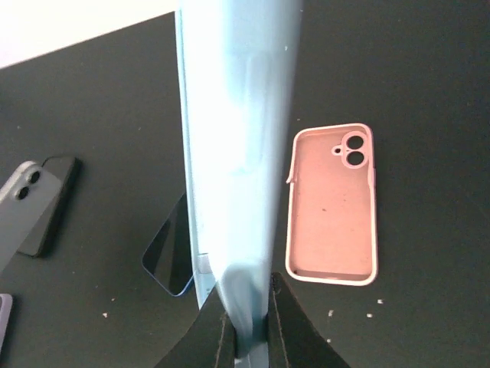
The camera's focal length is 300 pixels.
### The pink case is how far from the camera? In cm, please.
26.3

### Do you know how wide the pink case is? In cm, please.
7.6

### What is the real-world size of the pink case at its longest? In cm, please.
15.2

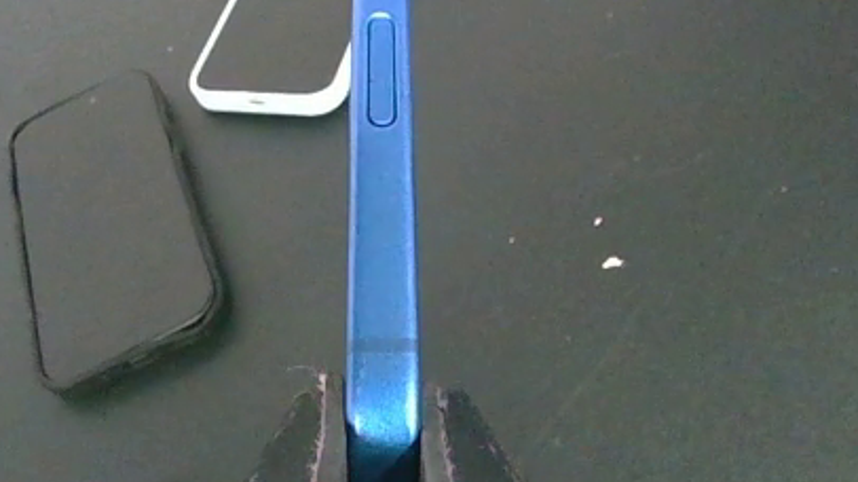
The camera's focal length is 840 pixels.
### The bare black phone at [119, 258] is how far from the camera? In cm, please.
32.7

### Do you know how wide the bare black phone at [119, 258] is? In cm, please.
7.5

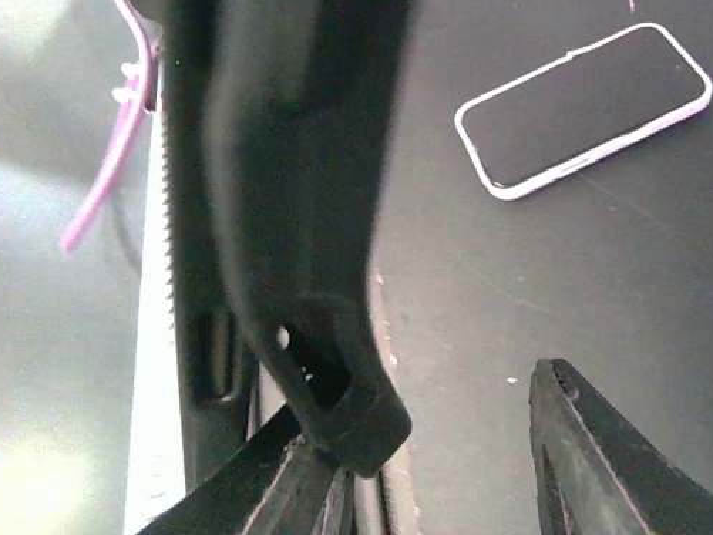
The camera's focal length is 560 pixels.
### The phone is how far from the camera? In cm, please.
35.3

